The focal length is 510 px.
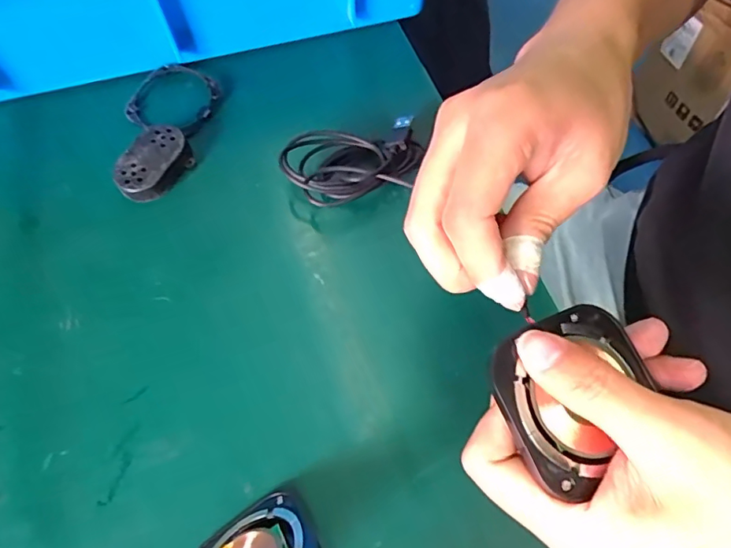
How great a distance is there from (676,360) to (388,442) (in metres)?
0.145

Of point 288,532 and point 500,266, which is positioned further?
point 288,532

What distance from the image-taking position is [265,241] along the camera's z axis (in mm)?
323

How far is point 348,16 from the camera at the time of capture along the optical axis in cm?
38.6

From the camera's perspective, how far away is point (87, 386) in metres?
0.280

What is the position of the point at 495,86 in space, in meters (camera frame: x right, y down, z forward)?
(0.046, -0.067, 0.184)

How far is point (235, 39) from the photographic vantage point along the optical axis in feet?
1.253

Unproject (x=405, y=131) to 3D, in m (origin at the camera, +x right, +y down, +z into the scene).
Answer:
(0.026, -0.092, 0.335)

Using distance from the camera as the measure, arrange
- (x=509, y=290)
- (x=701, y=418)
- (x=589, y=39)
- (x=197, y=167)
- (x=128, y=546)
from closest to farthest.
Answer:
1. (x=701, y=418)
2. (x=509, y=290)
3. (x=589, y=39)
4. (x=128, y=546)
5. (x=197, y=167)

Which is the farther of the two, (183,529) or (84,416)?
(84,416)

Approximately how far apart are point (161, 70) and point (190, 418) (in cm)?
25.8

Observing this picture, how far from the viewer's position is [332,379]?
11.31 inches

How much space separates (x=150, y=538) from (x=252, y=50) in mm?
332

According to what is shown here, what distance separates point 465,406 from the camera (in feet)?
0.926

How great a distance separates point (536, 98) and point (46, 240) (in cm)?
30.2

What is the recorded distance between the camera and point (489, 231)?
0.179 m

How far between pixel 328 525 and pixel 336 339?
0.315 feet

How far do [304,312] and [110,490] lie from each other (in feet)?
0.437

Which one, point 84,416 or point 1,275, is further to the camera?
point 1,275

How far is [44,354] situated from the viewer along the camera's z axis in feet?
0.942

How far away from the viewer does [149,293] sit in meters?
0.307

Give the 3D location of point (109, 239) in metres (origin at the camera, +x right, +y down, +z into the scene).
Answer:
(-0.161, -0.022, 0.324)

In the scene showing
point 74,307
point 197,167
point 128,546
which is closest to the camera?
point 128,546
